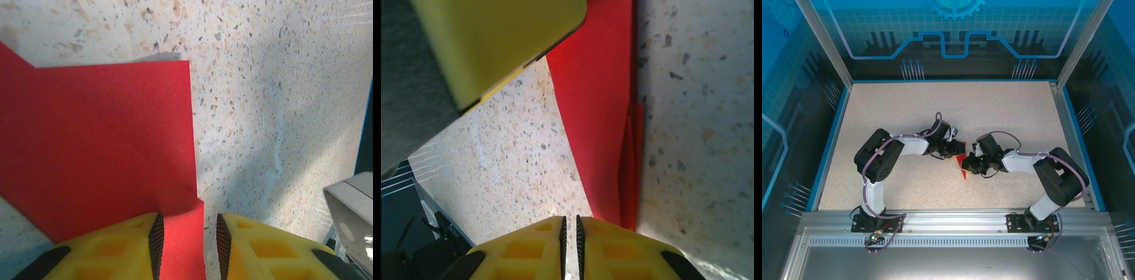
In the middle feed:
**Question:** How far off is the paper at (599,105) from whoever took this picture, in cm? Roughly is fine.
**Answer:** Approximately 8 cm

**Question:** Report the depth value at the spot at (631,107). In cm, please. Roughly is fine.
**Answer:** Approximately 7 cm

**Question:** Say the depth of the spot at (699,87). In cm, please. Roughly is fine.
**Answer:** Approximately 6 cm

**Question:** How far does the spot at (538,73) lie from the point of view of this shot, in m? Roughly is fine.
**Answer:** Approximately 0.11 m

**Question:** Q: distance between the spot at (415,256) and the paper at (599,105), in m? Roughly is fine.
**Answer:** Approximately 0.42 m

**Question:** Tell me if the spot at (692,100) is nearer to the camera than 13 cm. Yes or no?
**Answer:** Yes

